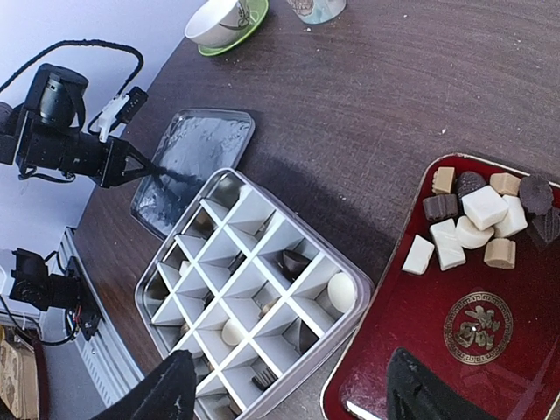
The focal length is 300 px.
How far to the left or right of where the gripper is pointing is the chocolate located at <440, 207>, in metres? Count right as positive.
0.113
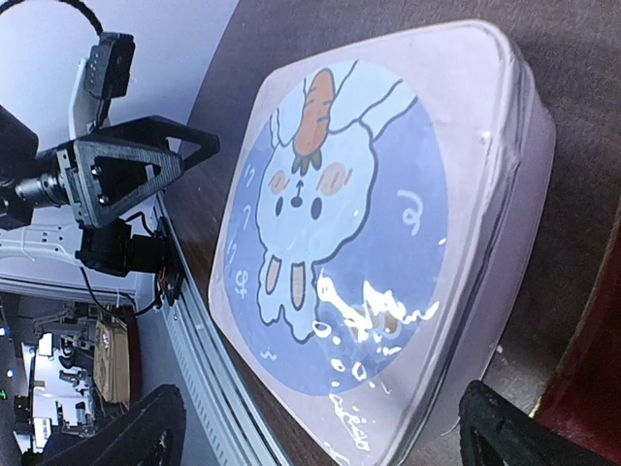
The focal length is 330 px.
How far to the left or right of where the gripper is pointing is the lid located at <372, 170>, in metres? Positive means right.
0.020
